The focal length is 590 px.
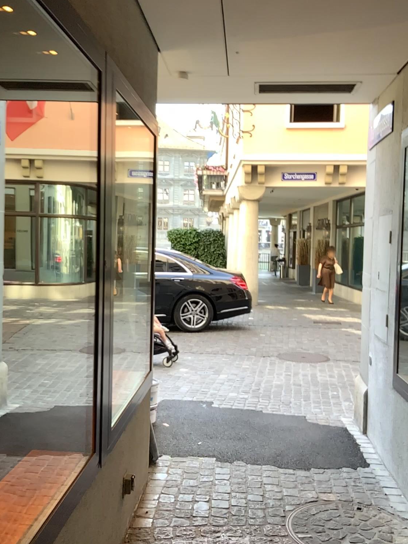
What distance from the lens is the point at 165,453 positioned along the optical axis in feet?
13.4

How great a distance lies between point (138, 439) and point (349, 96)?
2981 millimetres

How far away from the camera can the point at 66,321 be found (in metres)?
2.30

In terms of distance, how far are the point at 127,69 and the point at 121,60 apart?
3.9 inches

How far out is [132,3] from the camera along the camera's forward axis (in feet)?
8.91

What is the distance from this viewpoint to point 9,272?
226 cm

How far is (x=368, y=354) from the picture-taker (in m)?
4.31

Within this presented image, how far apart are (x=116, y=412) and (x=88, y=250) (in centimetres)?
108

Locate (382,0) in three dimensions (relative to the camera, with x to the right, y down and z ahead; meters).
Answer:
(0.82, -1.24, 2.67)

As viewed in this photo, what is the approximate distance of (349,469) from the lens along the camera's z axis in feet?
12.7

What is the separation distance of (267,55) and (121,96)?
3.95ft

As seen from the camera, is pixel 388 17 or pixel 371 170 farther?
pixel 371 170

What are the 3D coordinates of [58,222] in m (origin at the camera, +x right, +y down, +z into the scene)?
(-0.56, -0.19, 2.25)

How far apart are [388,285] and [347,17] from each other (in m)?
2.08

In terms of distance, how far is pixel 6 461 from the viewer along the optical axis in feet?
6.51

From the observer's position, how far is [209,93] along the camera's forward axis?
14.0ft

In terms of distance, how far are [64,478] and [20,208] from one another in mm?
1007

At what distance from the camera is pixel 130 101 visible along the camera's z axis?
2.81 meters

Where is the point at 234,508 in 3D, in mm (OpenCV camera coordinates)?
(169, 1310, 3274)
